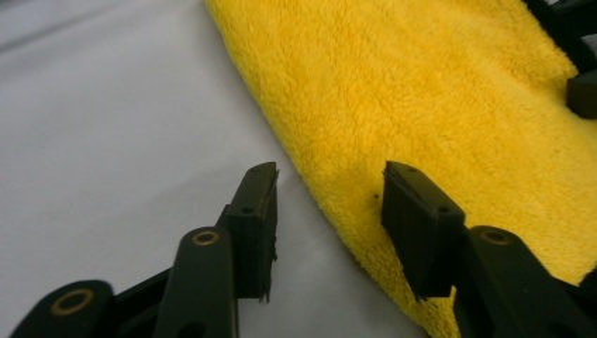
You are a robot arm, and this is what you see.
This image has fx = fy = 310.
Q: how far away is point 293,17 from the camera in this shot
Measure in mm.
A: 136
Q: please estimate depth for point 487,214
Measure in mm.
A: 108
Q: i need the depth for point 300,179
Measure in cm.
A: 11.2
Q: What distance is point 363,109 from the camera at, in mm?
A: 119
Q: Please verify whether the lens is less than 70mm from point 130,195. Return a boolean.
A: False
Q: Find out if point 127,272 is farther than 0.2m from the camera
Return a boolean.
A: False
